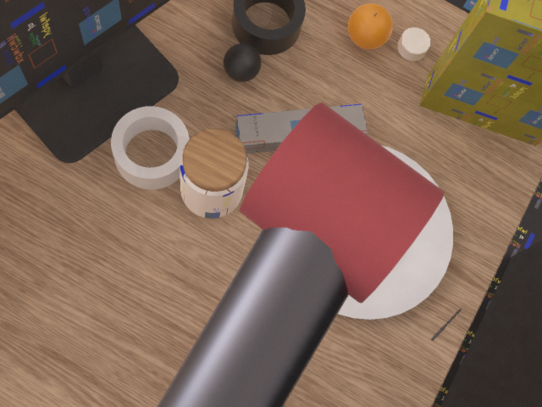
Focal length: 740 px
Prompt: nearer the camera? the cylinder seen at (413, 44) or the jar seen at (212, 173)
Tell me briefly.
Response: The jar, I think.

Prompt: the depth at pixel (351, 140)? Roughly is fine. Tell me briefly.
Response: 38 centimeters from the camera.

Prompt: Tell me the distance from the viewpoint to the monitor seen at (90, 74). Roughly is fine. Tell me briefly.
Response: Maybe 108 centimeters.

Prompt: Find the depth of pixel (514, 299). Roughly is fine. Tell me briefly.
Response: 171 centimeters.

Prompt: distance camera pixel (395, 367)
Roughly is fine. Tell me briefly.
Response: The camera is 102 centimeters from pixel (395, 367).

Prompt: Determine whether pixel (292, 61) is positioned at a distance of less than 50 centimeters from the camera. True or false?
Response: false

Prompt: How far apart are the cylinder seen at (413, 44) and the monitor seen at (90, 74) in real space, point to point? Roughly is fine. Tell me briefly.
Response: Just about 49 centimeters.

